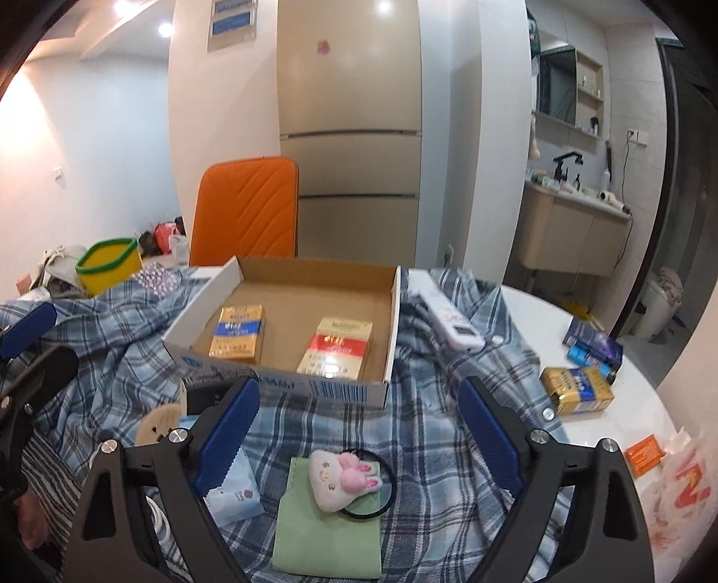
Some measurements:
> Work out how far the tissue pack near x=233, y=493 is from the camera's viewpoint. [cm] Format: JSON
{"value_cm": 13.9}
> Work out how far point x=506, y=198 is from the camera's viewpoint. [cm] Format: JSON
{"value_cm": 100.8}
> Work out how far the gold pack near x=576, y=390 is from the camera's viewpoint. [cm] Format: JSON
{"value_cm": 20.1}
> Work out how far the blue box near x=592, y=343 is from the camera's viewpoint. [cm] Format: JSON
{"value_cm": 26.3}
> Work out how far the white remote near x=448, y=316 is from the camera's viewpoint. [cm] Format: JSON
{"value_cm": 30.0}
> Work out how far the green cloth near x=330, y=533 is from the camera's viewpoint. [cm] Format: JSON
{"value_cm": 13.5}
